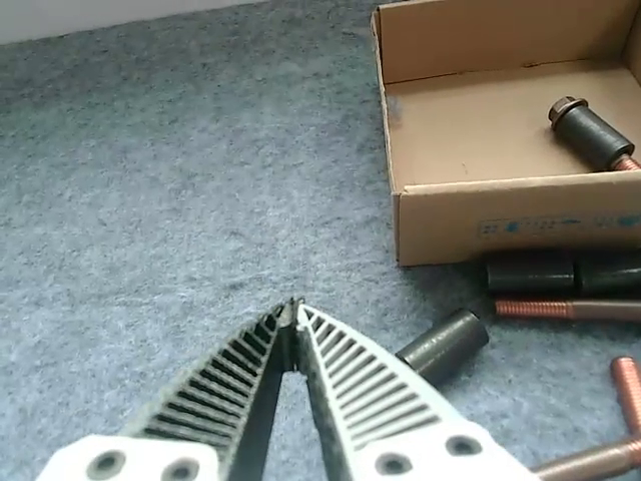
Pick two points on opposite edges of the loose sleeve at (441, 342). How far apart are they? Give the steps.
Actual size ≈ 1.7 cm
Edges: (432, 329), (459, 366)
Size in the image = √((459 − 432)² + (366 − 329)²) = 46 px
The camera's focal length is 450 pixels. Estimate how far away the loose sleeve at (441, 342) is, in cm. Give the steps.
Distance = focal length × actual size ÷ size in the image = 450 × 1.7 ÷ 46 = 16.6 cm
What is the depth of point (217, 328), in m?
0.21
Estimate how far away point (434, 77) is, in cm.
29.2
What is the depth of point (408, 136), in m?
0.27
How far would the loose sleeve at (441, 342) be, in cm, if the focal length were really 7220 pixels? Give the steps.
Distance = focal length × actual size ÷ size in the image = 7220 × 1.7 ÷ 46 = 266.8 cm
